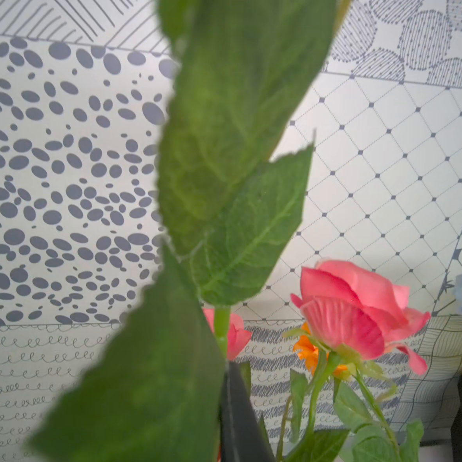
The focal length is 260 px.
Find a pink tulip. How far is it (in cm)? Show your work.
Location: (356, 311)
Edge pixels: (352, 348), (382, 277)
Apparent size = √((382 − 352)² + (348 − 277)²) = 77 px
True size ≈ 4.2 cm
Depth = focal length × true size / apparent size = 260 × 4.2 / 77 = 14.2 cm
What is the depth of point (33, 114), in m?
0.30
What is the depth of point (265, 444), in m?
0.06
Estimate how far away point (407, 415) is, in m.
0.55
